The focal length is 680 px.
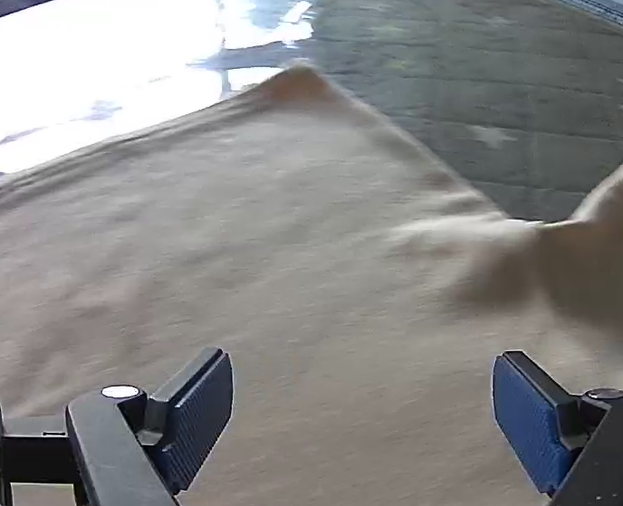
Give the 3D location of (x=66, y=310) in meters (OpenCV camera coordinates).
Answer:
(-0.097, 0.024, 0.254)

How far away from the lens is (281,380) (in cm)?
22.4

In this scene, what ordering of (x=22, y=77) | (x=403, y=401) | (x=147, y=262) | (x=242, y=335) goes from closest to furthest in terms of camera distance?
(x=403, y=401)
(x=242, y=335)
(x=147, y=262)
(x=22, y=77)

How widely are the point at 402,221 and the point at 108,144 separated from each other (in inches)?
6.58

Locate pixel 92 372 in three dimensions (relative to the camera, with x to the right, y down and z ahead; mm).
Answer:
(-78, 43, 229)

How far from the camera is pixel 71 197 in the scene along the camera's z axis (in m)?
0.314

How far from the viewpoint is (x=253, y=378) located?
0.740ft

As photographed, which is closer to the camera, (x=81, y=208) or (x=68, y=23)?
(x=81, y=208)

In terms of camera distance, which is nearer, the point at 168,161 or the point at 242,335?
the point at 242,335

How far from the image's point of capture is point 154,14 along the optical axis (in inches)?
20.51

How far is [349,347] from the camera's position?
9.18 inches

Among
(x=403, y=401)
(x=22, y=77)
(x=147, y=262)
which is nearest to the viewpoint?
(x=403, y=401)

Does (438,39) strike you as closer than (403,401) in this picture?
No

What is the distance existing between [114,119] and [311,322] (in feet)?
0.688

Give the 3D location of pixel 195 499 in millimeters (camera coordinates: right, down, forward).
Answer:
(-35, 73, 190)

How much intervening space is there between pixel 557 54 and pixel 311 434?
13.32 inches

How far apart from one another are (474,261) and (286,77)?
178 mm

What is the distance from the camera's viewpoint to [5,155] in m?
0.362

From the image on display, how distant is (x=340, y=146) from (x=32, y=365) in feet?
0.595

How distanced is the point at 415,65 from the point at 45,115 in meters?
0.238

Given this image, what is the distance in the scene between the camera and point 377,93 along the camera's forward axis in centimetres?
38.9

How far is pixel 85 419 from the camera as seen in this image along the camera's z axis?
9.7 centimetres

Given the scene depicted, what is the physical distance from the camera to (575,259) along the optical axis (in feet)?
0.817
